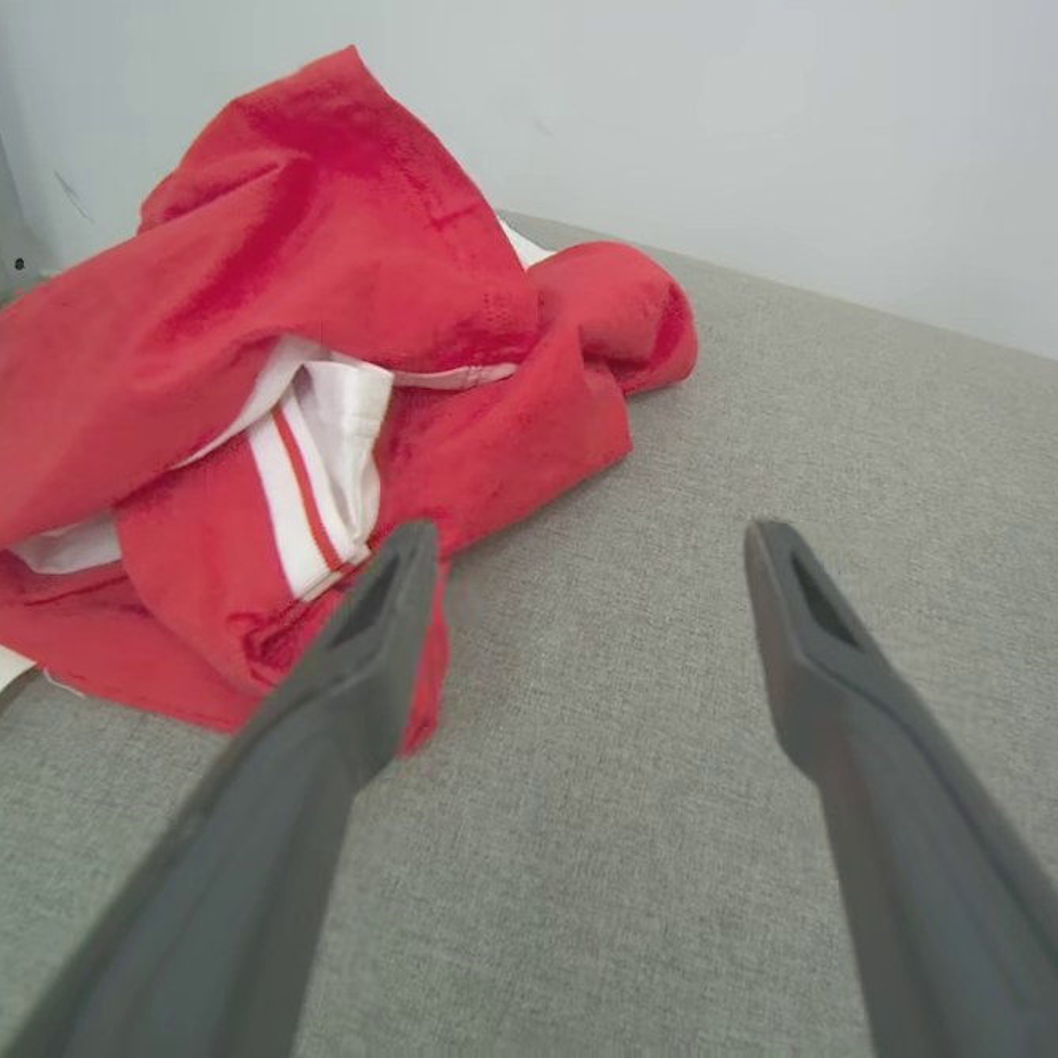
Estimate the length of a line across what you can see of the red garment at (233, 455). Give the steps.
Actual size ~ 18.4 cm
Opposite edges: (18, 652), (495, 217)
Size in pixels = sqrt((495 - 18)**2 + (652 - 217)**2) = 646 px
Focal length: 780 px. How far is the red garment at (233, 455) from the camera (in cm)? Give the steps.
Distance = focal length * actual size / size in pixels = 780 * 18.4 / 646 = 22.2 cm
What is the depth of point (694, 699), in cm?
22.7
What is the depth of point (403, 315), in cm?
21.8
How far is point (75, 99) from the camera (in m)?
0.720
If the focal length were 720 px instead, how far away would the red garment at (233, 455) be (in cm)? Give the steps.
Distance = focal length * actual size / size in pixels = 720 * 18.4 / 646 = 20.5 cm
